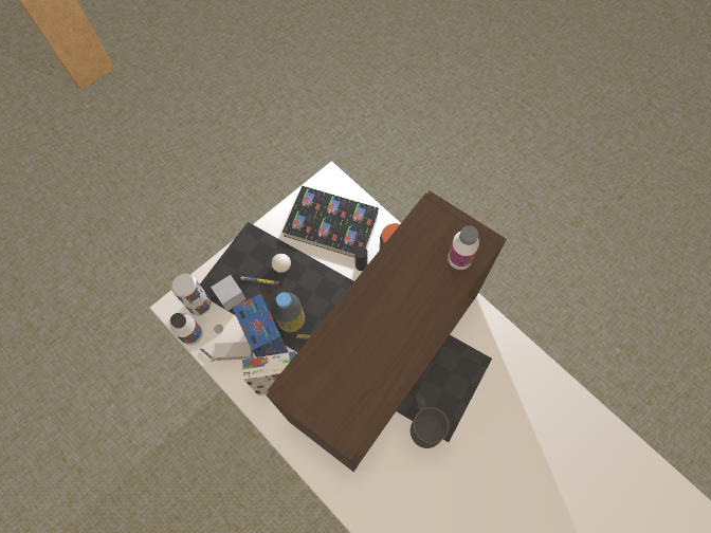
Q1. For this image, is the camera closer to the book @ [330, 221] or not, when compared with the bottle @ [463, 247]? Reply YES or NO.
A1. NO.

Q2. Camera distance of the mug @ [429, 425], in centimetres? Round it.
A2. 123

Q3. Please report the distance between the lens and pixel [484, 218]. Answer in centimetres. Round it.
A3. 231

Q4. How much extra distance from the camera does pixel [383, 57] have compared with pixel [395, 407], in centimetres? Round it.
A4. 141

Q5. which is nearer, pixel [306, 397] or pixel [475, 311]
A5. pixel [306, 397]

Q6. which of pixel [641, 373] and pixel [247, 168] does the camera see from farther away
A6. pixel [247, 168]

